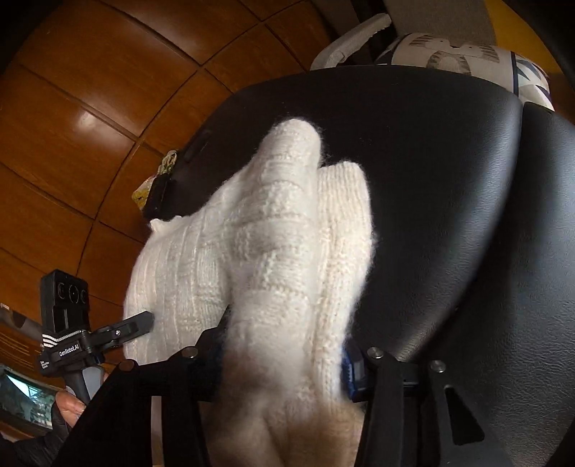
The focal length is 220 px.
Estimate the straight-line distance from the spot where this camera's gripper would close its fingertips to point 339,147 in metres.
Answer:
0.16

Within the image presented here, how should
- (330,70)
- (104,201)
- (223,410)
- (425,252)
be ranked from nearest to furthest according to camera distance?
1. (223,410)
2. (425,252)
3. (330,70)
4. (104,201)

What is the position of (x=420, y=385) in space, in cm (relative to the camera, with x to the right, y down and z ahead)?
(5.4, 5.4, 6.2)

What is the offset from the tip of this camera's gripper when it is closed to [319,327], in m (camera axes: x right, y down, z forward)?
(0.016, 0.000, -0.031)

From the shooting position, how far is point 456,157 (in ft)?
0.38

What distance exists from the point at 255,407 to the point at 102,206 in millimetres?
978

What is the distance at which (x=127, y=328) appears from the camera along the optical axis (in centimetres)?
15.5

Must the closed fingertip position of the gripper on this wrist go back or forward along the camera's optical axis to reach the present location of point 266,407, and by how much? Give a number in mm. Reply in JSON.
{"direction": "back", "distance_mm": 51}

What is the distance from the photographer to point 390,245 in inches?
5.16

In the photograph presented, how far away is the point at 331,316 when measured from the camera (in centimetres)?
10.1

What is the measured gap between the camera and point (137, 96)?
541mm

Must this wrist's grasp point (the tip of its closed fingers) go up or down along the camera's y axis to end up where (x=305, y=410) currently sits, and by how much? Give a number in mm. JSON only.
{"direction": "down", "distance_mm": 34}

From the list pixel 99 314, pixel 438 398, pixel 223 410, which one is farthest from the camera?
pixel 99 314

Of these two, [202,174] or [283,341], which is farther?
[202,174]

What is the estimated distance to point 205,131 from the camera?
0.55 meters

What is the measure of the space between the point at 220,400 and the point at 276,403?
0.03 meters

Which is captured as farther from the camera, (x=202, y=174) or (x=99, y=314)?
(x=99, y=314)

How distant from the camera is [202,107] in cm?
71.7

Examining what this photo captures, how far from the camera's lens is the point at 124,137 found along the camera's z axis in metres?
0.60

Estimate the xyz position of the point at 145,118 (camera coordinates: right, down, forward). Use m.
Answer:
(-0.530, -0.501, 0.610)

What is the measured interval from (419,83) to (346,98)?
0.317 feet

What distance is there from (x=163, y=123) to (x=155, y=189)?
369 millimetres

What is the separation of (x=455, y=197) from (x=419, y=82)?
0.16 meters

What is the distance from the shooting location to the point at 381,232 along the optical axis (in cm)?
13.8

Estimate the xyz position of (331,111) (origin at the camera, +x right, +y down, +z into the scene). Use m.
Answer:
(0.058, -0.168, 0.227)

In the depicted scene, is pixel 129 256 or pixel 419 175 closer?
pixel 419 175

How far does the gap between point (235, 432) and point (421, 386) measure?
0.08 metres
